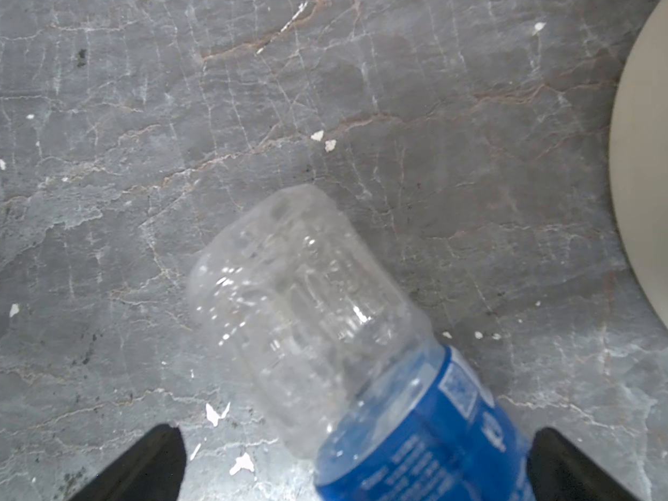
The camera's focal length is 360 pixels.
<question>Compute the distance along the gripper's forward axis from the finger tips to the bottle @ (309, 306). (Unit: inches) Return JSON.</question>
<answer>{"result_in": 2.8}</answer>
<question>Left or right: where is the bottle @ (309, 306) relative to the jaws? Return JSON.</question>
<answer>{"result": "left"}</answer>
